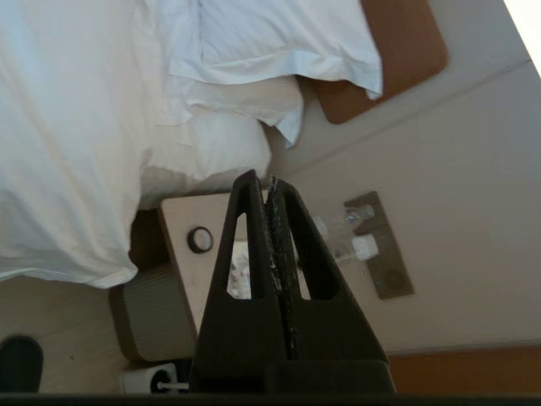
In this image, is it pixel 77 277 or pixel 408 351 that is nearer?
pixel 77 277

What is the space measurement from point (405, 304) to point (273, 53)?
0.736m

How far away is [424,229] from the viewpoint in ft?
3.195

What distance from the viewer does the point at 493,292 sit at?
910 millimetres

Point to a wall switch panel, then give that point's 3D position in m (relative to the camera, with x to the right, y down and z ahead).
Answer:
[381, 248], at (0.305, 0.126, 1.038)

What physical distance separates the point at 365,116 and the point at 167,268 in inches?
26.24

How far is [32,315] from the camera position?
0.915m

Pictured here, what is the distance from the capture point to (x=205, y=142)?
2.647 feet

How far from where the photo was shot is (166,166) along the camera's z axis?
72.3 centimetres

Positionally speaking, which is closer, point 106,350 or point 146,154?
point 146,154

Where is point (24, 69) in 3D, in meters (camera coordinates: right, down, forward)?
(-0.313, -0.170, 0.437)

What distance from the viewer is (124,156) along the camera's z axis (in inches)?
21.84

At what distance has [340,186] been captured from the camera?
108.1 cm

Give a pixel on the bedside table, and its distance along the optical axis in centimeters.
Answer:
(185, 225), 76.9 centimeters

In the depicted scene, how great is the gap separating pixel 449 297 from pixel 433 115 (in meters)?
0.460

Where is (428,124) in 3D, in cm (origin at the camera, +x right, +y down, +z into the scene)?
(38.8, -19.4, 93.9)

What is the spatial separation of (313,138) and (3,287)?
3.078 ft

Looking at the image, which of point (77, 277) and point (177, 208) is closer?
point (77, 277)

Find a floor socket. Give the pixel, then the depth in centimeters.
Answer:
(148,381), 97.4 centimeters

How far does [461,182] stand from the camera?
916mm
